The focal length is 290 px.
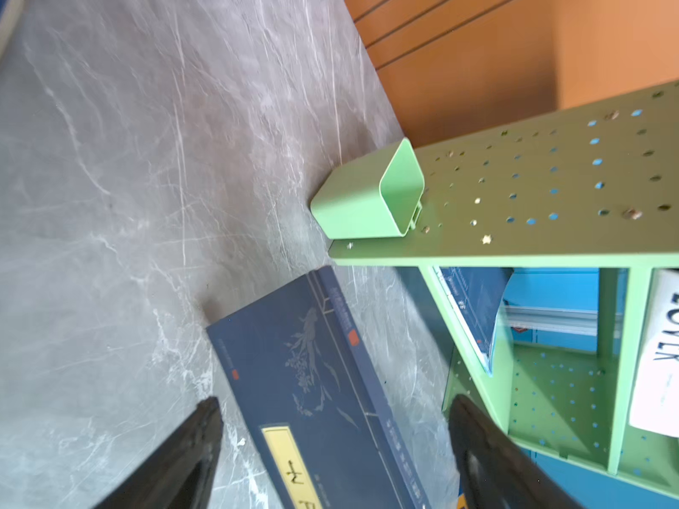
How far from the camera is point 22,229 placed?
0.16 m

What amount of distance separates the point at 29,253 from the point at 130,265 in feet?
0.16

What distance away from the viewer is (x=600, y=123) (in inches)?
9.77

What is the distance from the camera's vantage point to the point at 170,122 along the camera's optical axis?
21.9 cm

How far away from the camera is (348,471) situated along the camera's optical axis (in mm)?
170

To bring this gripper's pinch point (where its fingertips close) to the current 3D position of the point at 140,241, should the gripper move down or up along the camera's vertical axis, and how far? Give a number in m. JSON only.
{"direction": "up", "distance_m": 0.058}

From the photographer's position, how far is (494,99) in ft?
1.49

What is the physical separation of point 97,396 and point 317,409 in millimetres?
141

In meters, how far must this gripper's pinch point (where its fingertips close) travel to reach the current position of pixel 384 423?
0.06

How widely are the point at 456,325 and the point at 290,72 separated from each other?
329 mm

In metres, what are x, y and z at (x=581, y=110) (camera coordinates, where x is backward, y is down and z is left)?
(-0.267, -0.127, -0.227)

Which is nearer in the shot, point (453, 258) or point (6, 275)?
point (6, 275)

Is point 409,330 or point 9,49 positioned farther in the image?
point 409,330

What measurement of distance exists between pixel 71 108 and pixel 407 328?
497 millimetres

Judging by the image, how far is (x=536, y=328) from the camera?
856 mm

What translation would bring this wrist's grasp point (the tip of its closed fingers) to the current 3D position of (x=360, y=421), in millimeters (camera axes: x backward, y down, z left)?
(-57, 33, -12)

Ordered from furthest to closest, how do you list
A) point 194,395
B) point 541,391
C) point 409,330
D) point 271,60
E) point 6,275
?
1. point 541,391
2. point 409,330
3. point 271,60
4. point 194,395
5. point 6,275

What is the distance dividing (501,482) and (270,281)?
9.65 inches

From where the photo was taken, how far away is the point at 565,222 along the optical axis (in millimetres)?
216

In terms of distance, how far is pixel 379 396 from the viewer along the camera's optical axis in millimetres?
145

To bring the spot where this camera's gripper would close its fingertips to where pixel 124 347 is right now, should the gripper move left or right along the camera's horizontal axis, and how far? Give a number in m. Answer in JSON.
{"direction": "left", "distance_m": 0.144}

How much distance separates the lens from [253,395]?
213 millimetres

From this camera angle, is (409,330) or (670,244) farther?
(409,330)

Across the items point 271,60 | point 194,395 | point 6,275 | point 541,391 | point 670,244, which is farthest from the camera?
point 541,391

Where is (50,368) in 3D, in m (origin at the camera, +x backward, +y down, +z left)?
(-0.166, 0.062, 0.168)

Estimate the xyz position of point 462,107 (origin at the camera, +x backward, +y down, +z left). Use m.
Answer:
(-0.480, -0.232, -0.208)

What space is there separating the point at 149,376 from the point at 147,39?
23.1 centimetres
